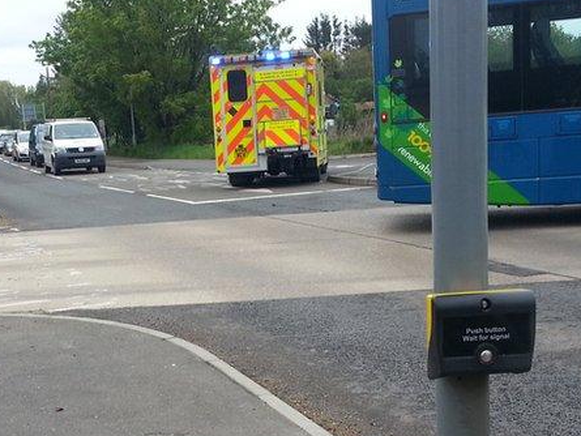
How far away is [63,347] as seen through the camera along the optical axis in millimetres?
6794

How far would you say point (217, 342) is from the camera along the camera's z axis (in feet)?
23.3

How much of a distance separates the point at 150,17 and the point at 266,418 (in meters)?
43.2

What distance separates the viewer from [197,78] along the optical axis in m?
49.6

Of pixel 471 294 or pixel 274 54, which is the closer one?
pixel 471 294

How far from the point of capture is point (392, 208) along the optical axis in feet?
52.5

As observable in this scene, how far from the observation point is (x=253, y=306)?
849cm

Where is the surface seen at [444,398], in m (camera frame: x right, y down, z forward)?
(0.43, 0.51, 2.50)

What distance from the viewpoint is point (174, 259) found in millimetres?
11694

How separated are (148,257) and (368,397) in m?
6.85

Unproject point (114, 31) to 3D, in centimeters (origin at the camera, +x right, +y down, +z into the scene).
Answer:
(-961, -1014, 4683)

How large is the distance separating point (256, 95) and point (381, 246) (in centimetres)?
1024

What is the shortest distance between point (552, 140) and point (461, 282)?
33.3ft

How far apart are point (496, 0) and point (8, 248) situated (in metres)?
8.24

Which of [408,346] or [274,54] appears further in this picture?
[274,54]

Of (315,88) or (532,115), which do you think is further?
(315,88)

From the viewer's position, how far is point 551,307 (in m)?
7.69

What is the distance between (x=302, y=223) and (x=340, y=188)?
6.40 meters

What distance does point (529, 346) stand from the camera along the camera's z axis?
240cm

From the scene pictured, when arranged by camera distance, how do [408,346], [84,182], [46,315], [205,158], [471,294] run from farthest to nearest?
[205,158] → [84,182] → [46,315] → [408,346] → [471,294]

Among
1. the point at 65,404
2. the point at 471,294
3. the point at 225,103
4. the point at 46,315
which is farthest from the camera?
the point at 225,103

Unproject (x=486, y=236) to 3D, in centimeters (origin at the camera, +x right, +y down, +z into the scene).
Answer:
(54, 5, 244)

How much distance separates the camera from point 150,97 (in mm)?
49099
